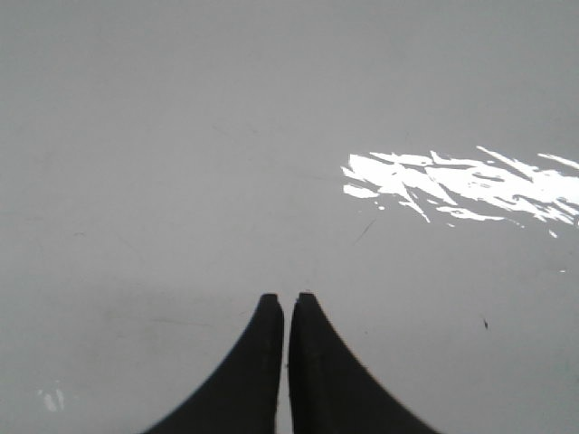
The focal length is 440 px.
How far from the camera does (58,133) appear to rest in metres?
0.226

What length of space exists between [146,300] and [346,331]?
0.090m

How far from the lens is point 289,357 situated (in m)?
0.101

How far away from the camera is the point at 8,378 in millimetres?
187

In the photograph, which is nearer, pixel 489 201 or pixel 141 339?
pixel 141 339

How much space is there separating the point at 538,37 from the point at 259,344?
25.6 centimetres

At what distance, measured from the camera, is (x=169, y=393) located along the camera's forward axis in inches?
7.35

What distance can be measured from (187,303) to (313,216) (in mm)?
70

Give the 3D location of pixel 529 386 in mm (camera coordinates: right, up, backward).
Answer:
(102, -80, -191)

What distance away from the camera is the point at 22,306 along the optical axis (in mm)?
197

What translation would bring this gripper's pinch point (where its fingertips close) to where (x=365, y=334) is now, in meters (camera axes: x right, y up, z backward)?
(0.034, -0.027, -0.081)

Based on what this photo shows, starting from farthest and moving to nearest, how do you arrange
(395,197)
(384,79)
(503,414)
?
(384,79), (395,197), (503,414)

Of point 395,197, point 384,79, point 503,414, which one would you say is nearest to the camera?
point 503,414

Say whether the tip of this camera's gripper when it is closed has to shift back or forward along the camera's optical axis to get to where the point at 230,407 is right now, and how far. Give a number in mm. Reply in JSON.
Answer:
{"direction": "back", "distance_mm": 50}

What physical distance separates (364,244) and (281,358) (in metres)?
0.135

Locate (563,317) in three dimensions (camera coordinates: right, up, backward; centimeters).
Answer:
(12.2, -5.3, -20.2)

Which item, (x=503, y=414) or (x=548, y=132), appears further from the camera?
(x=548, y=132)

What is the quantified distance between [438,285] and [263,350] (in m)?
0.142

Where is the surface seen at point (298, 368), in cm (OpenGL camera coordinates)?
(0.2, -3.5, -9.3)

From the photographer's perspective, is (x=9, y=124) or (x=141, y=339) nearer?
(x=141, y=339)

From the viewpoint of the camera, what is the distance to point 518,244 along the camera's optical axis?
214 millimetres

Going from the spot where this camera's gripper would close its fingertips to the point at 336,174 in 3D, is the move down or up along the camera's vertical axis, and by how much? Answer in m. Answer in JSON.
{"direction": "up", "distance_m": 0.046}

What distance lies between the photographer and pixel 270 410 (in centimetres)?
6.7

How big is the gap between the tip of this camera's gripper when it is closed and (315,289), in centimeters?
8.8

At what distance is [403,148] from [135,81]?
14.5 centimetres

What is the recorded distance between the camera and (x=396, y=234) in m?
0.214

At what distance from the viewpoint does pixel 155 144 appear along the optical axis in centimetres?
22.5
